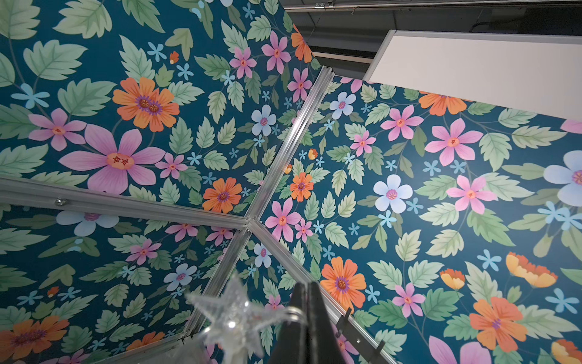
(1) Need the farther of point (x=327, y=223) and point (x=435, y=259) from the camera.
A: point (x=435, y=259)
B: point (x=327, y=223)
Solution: B
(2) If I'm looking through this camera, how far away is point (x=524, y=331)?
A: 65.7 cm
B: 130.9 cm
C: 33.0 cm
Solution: C
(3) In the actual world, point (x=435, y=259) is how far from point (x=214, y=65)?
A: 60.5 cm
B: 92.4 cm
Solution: A
